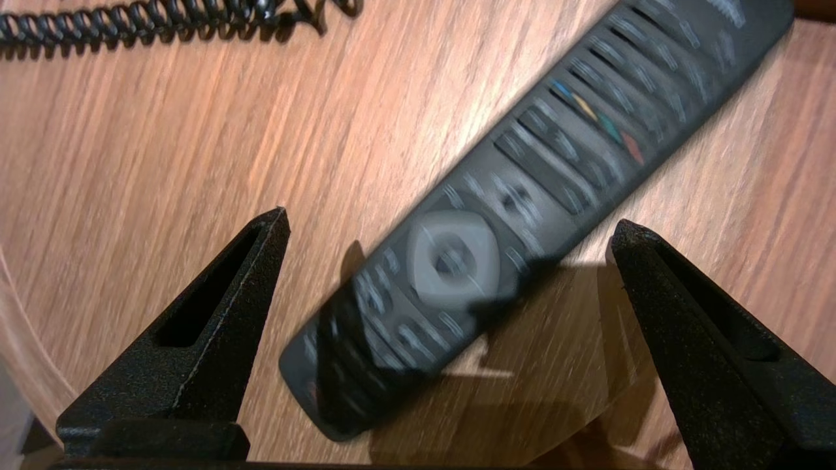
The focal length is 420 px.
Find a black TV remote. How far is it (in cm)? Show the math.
Position in the image: (669, 54)
Endpoints: (481, 139), (579, 240)
Size in pixels = sqrt((579 - 481)^2 + (240 - 139)^2) = 141 px
Actual size ≈ 4.8 cm
Depth = focal length * actual size / size in pixels = 420 * 4.8 / 141 = 14.3 cm
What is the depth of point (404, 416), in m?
0.17
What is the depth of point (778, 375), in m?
0.07
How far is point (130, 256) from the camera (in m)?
0.21
